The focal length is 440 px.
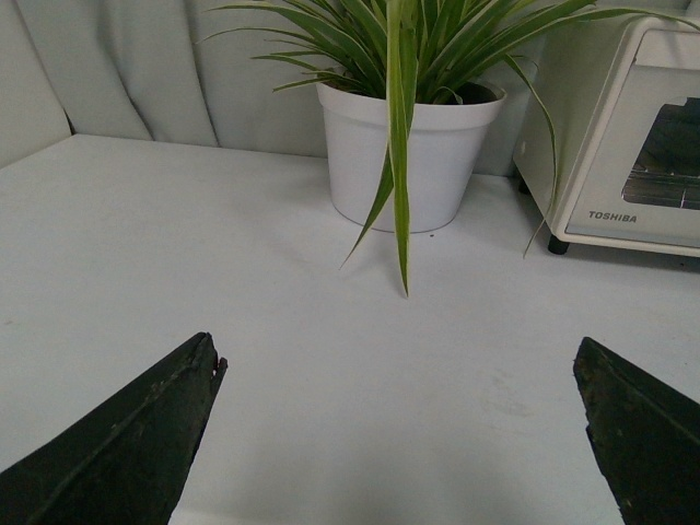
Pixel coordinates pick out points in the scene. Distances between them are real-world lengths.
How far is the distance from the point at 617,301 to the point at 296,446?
0.292 metres

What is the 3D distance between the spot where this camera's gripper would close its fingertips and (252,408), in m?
0.174

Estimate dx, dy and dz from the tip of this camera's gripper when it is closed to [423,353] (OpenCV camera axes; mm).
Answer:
(40, 39, 194)

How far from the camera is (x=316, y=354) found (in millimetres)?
290

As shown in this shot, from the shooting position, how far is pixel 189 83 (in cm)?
54.8

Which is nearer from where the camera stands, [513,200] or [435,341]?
[435,341]

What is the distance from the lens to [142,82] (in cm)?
55.5

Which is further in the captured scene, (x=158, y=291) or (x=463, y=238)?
(x=463, y=238)

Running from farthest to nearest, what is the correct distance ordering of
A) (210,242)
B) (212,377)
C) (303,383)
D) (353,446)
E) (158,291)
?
(210,242) > (158,291) > (303,383) > (353,446) > (212,377)

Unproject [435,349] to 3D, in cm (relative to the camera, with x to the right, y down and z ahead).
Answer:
(5.9, 5.5, 30.1)

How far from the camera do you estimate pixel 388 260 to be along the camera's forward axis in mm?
392

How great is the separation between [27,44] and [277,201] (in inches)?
14.74

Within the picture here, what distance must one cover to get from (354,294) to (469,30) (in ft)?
0.740

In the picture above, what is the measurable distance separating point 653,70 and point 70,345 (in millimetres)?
437

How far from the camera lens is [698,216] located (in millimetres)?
362

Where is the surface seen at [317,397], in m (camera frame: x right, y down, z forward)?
(-0.019, 0.077, 0.260)

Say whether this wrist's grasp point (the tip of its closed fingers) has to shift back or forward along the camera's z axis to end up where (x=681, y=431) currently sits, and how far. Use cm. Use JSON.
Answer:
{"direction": "back", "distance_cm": 3.2}

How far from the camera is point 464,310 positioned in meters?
0.339

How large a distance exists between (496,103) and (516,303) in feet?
0.550

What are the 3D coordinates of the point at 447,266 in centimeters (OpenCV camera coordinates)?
(8.8, -0.2, 39.0)

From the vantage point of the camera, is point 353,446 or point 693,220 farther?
point 693,220

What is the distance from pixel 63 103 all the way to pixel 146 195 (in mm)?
241

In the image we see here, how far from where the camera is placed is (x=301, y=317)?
0.321 m

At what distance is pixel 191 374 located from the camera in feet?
0.277

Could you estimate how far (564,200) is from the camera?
370 mm

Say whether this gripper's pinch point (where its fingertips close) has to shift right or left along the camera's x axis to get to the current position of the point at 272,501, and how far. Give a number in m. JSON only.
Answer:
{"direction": "left", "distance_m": 0.047}

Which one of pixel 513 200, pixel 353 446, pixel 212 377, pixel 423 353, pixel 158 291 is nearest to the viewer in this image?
pixel 212 377
